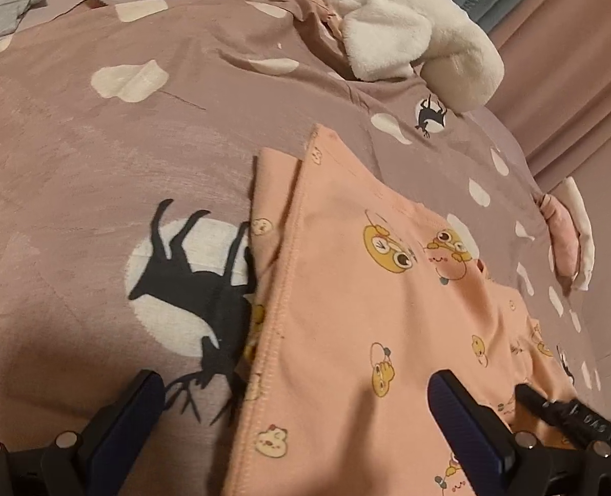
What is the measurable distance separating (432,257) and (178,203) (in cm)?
17.4

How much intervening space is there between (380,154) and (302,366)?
0.902 ft

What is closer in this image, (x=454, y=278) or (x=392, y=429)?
(x=392, y=429)

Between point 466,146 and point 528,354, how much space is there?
40.2cm

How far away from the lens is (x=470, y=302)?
215mm

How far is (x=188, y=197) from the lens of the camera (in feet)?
0.507

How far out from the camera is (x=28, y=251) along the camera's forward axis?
0.303ft

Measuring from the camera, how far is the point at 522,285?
386 millimetres

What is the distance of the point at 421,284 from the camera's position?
6.87 inches

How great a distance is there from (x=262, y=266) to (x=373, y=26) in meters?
0.478

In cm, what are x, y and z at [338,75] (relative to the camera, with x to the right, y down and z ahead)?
(5.2, -27.8, 45.1)

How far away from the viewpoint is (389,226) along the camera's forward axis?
180mm

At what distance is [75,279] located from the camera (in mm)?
100

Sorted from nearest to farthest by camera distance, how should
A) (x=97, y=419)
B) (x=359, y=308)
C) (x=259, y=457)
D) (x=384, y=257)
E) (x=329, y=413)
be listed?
(x=97, y=419) < (x=259, y=457) < (x=329, y=413) < (x=359, y=308) < (x=384, y=257)

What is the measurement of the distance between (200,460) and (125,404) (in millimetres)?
37

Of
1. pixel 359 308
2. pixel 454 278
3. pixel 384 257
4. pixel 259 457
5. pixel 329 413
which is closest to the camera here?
pixel 259 457

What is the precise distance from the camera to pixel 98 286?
10.4 cm

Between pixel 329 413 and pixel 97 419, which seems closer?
pixel 97 419

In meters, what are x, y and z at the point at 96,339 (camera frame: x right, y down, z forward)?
(-0.076, 0.031, 0.092)

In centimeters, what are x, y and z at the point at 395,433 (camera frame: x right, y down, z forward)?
(4.3, 8.5, 12.4)

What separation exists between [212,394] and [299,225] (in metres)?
0.084

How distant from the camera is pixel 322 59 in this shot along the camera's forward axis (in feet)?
1.466

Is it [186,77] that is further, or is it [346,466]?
[186,77]
